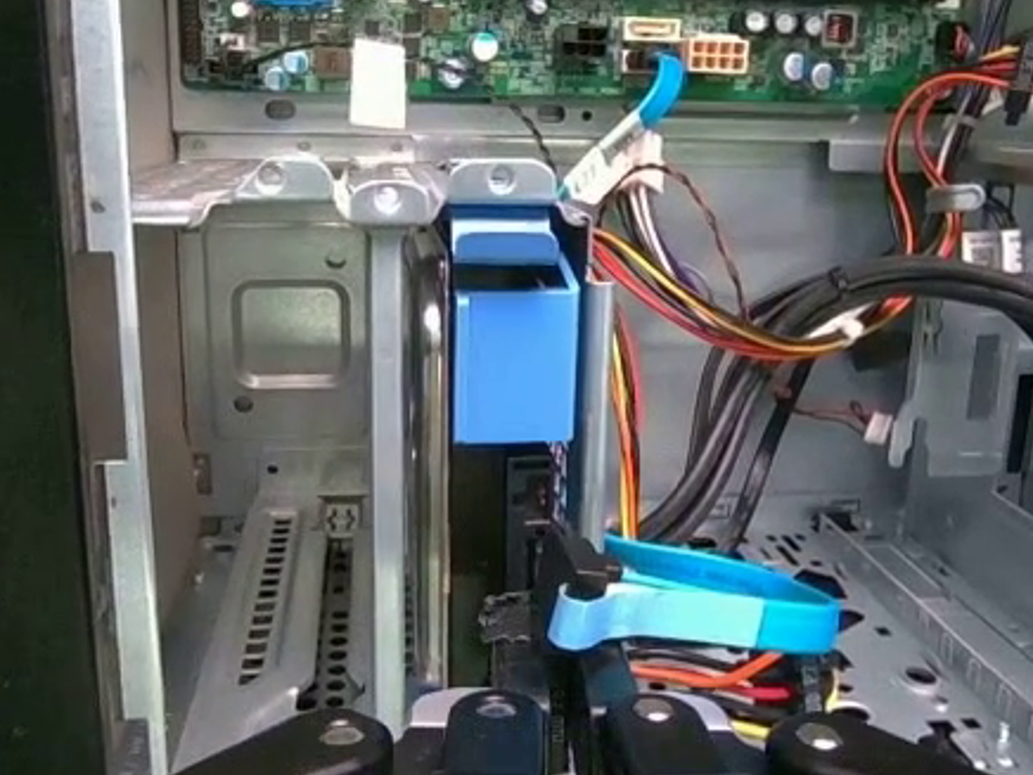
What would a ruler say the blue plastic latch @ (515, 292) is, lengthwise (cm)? 4.1
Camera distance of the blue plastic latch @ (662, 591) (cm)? 15.2
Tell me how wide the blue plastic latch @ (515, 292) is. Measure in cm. 2.2
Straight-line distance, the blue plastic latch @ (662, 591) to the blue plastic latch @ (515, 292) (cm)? 5.5
